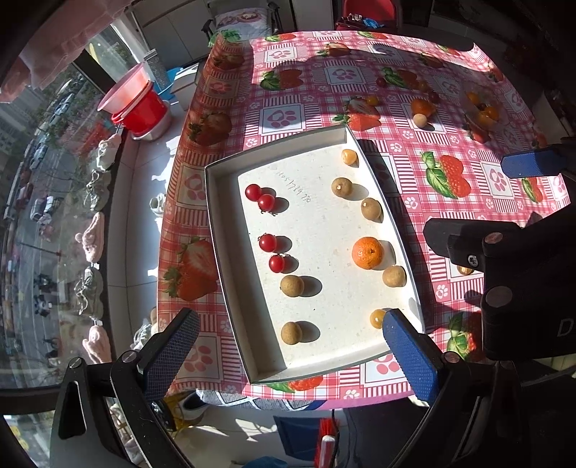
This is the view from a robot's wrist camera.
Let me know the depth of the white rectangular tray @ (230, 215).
roughly 29.4 cm

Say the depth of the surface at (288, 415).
roughly 67.8 cm

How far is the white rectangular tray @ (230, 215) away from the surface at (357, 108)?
roughly 27.1 cm

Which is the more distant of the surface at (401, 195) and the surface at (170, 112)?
the surface at (170, 112)

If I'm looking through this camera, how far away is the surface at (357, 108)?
roughly 31.0 cm

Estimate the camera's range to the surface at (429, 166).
roughly 27.3 cm

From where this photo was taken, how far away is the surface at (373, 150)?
roughly 29.1 cm

